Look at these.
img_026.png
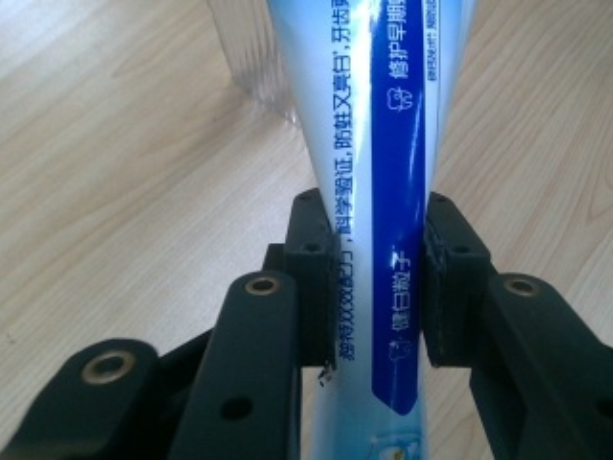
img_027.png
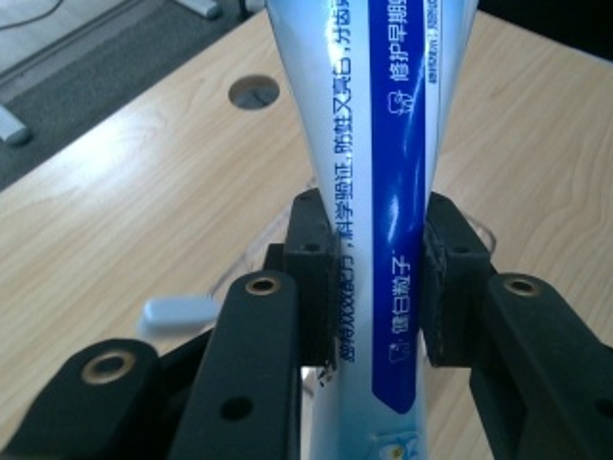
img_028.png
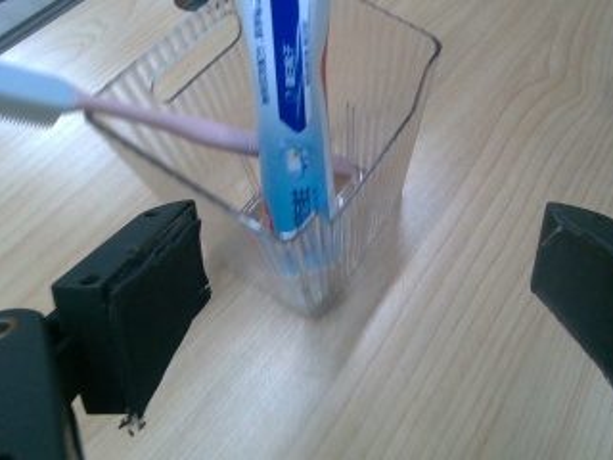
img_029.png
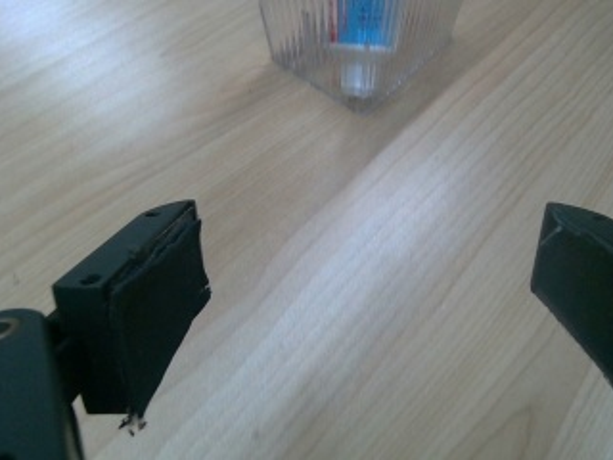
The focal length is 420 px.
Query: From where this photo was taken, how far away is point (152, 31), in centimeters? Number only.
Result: 29.5
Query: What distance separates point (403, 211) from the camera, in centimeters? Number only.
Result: 21.2
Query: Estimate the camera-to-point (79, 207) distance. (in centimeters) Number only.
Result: 22.9
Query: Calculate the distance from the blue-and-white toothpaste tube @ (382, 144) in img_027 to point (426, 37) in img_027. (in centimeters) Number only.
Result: 2.3
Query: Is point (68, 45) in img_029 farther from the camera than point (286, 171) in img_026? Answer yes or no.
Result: Yes.
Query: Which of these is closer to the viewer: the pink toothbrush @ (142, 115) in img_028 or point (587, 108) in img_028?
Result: pink toothbrush @ (142, 115) in img_028
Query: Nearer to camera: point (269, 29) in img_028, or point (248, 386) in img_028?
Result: point (269, 29) in img_028
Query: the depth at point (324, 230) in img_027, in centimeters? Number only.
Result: 8.8
